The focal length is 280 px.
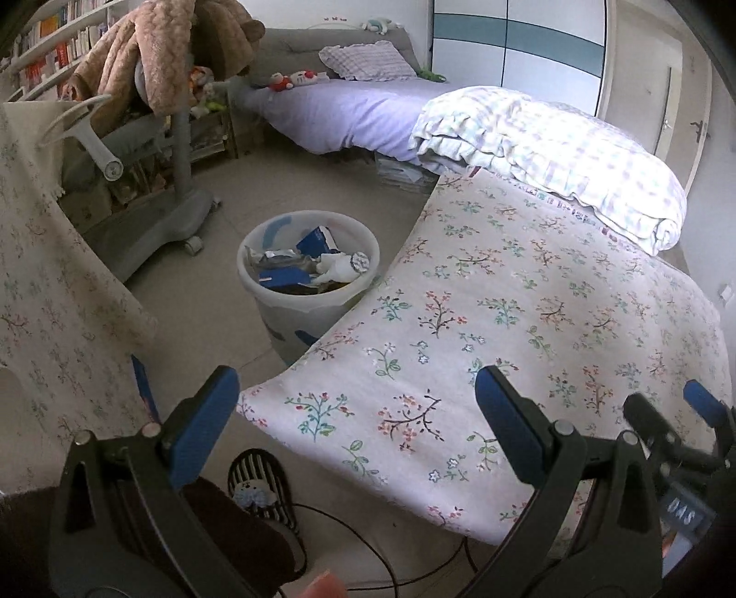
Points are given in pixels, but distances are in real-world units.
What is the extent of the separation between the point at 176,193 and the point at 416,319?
103.9cm

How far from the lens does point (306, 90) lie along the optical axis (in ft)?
3.368

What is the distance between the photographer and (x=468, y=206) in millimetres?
427

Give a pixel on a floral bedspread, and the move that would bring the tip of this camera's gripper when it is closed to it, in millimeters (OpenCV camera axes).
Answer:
(529, 322), offset (189, 1, 137)

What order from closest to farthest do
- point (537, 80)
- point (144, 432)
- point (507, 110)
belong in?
1. point (144, 432)
2. point (507, 110)
3. point (537, 80)

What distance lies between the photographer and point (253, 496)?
326mm

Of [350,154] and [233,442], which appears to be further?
[350,154]

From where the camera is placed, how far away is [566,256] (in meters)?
0.347

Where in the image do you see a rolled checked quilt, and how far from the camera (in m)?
[552,147], 0.428 m

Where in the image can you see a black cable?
(386, 563)

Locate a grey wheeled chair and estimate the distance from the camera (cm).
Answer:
(152, 216), 82.1 cm

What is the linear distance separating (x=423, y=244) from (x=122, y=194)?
5.168 ft

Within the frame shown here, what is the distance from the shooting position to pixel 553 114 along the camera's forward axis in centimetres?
46.2

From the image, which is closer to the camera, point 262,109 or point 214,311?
point 214,311

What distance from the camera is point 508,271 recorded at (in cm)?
32.4

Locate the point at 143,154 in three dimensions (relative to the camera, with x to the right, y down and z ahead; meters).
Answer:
(-0.711, -0.451, 0.661)

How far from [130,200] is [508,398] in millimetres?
1722

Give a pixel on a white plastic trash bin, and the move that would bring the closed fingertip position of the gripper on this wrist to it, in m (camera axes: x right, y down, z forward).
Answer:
(276, 258), offset (-0.099, -0.074, 0.210)

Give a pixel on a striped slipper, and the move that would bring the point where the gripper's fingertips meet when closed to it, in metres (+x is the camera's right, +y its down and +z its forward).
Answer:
(262, 488), offset (-0.146, 0.273, 0.213)

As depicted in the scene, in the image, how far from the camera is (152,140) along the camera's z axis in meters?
0.619

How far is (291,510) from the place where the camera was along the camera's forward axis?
0.358 meters

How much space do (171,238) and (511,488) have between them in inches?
41.17

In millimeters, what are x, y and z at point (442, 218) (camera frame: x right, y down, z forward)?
(127, -106, 399)
